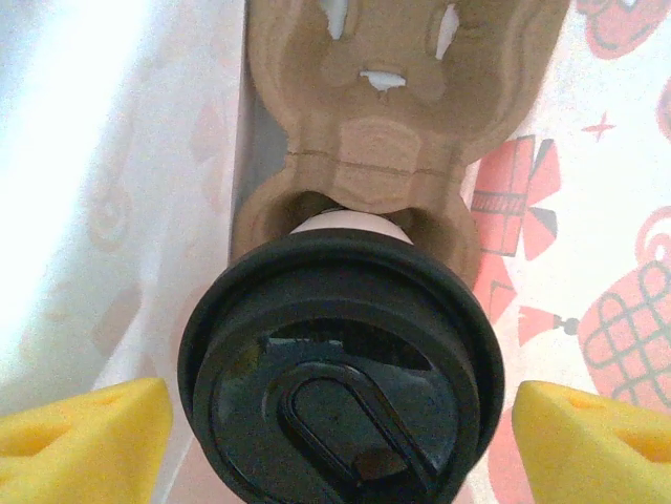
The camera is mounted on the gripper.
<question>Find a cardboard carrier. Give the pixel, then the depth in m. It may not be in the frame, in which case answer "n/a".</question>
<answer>[398, 105], 0.165 m</answer>
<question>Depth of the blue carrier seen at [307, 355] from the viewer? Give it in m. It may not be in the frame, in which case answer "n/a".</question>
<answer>n/a</answer>
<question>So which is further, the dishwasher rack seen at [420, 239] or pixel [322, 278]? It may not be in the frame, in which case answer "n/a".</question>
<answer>n/a</answer>
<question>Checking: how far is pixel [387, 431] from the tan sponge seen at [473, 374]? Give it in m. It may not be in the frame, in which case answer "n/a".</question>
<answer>n/a</answer>
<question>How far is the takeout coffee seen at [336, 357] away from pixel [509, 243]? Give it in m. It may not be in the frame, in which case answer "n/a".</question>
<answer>0.095 m</answer>
